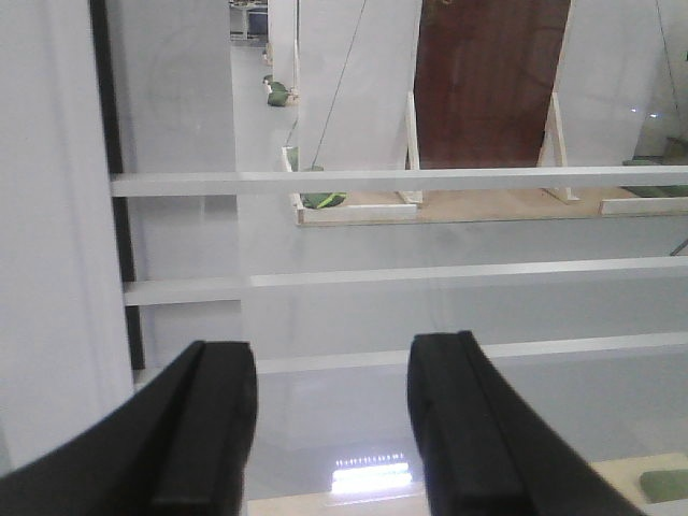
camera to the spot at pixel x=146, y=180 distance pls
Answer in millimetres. 286 millimetres
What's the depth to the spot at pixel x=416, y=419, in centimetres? 10.5 centimetres
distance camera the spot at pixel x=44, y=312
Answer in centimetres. 31.4 centimetres
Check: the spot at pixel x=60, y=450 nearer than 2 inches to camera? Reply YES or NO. NO
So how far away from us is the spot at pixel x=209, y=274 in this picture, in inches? 12.6 inches
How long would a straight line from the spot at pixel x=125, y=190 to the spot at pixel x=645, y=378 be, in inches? 15.6 inches
